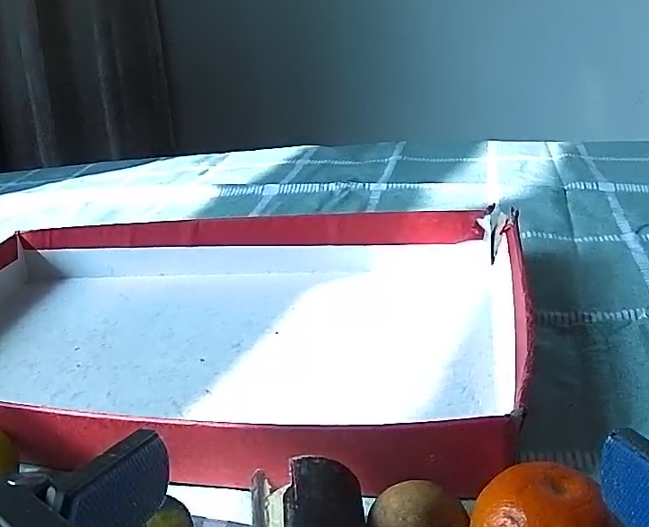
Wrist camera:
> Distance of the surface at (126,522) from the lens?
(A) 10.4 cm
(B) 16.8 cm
(A)
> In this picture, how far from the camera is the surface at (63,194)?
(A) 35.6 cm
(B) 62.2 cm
(B)
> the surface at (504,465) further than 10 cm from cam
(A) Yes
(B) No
(A)
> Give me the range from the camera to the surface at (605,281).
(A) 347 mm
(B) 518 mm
(A)
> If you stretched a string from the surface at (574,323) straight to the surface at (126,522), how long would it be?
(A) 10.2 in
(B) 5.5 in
(A)
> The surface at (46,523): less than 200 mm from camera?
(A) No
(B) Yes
(B)
